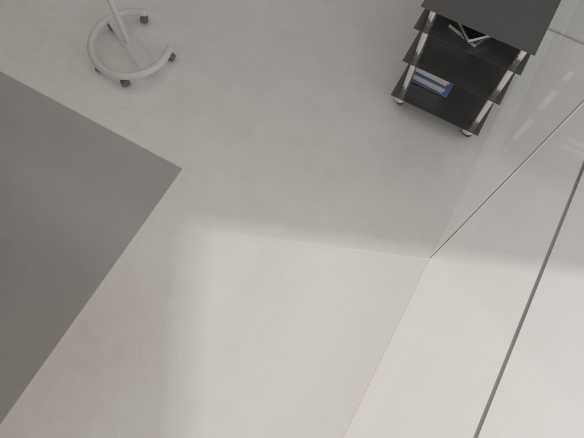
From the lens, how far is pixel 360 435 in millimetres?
2064

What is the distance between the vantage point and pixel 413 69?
111 inches

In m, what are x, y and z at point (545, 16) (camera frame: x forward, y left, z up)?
(2.37, -1.19, 0.95)

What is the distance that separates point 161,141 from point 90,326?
1.15m

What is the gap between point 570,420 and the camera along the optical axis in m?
0.64

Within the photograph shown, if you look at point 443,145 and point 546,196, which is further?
point 443,145

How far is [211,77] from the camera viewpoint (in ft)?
10.6

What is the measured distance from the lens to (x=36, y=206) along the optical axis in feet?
9.55

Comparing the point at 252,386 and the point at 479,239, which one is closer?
the point at 479,239

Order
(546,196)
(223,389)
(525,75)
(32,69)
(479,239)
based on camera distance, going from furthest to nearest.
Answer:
1. (32,69)
2. (525,75)
3. (223,389)
4. (479,239)
5. (546,196)

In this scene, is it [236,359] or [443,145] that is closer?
[236,359]

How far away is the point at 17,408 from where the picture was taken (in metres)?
2.54

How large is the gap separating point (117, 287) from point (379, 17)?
2422mm

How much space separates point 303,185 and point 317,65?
854 mm

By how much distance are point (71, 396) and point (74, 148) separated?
1.42 m

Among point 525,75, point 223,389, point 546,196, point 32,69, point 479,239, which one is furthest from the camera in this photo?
point 32,69

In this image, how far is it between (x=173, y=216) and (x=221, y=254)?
1.21ft

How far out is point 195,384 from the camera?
2.59 m

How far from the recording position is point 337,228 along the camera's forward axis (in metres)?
2.90

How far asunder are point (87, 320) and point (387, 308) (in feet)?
5.28

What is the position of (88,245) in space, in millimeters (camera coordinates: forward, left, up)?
(2835, 1140, -149)

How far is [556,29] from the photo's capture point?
8.68 feet

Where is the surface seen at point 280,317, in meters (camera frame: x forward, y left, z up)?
(2.71, 0.06, -0.53)
